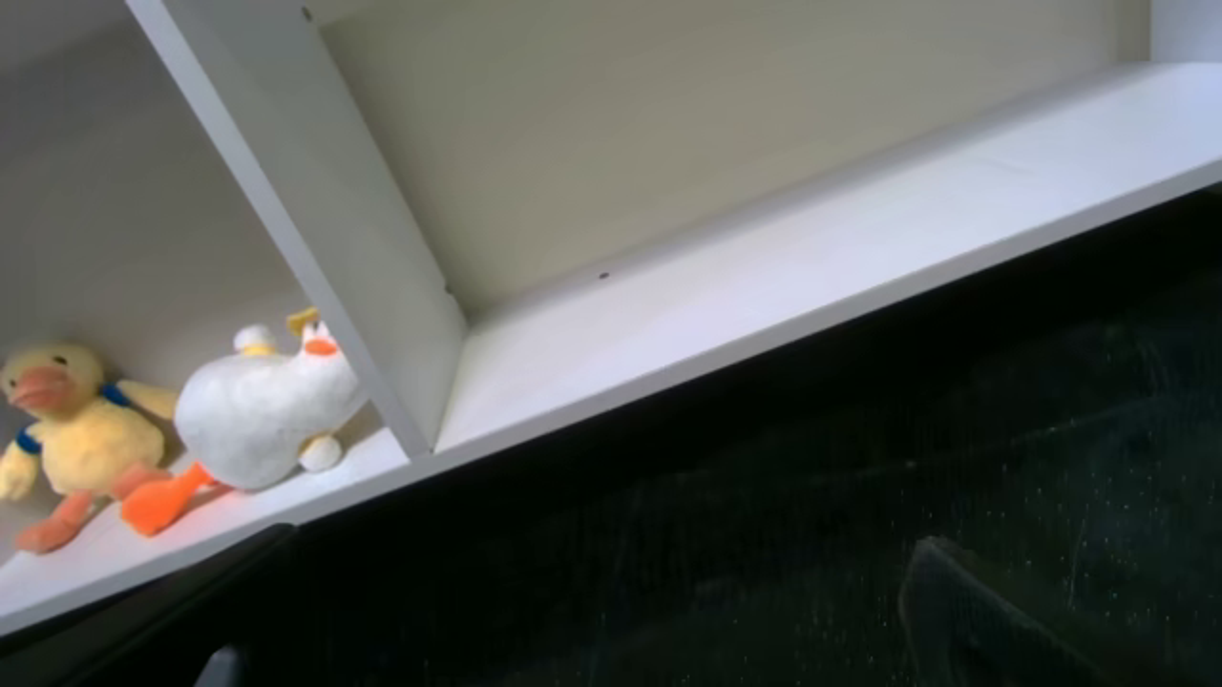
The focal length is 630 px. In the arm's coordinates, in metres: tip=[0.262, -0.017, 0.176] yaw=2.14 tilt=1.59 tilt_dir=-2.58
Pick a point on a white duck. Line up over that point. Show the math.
White duck: at (268, 413)
Going straight down, the gripper lands: below the image
Offset right in the image ~ -0.218 m
Offset up in the image ~ 0.208 m
Image right, in the arm's axes = (cos(yaw), sin(yaw)) = (cos(2.14), sin(2.14)) = (-0.539, 0.842)
Image up, in the arm's axes = (-sin(yaw), cos(yaw)) = (-0.842, -0.539)
Move = offset right * image right + offset up * image up = -0.218 * (-0.539, 0.842) + 0.208 * (-0.842, -0.539) = (-0.058, -0.296) m
New position = tip + move = (0.262, -0.017) + (-0.058, -0.296) = (0.204, -0.313) m
Distance to move = sqrt((-0.058)**2 + (-0.296)**2) = 0.302 m
Lined up to begin with (within 0.02 m)? 0.302 >= 0.02, so no
